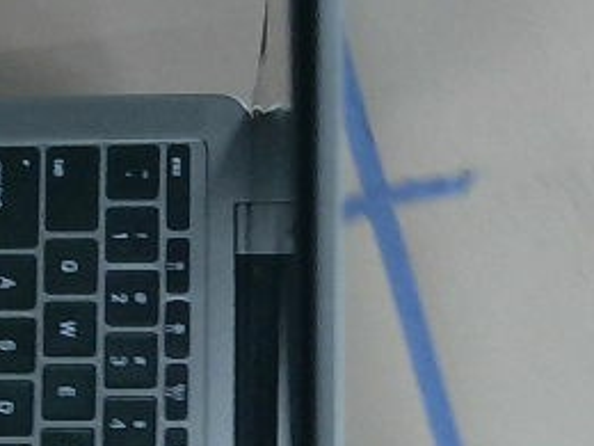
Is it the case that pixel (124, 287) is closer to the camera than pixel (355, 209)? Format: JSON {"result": true}
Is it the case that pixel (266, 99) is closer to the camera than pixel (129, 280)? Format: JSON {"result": false}
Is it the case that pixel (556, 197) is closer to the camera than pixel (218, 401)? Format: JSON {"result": false}
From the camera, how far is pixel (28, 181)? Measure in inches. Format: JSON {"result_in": 11.7}
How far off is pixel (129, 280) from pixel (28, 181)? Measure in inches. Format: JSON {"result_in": 1.6}
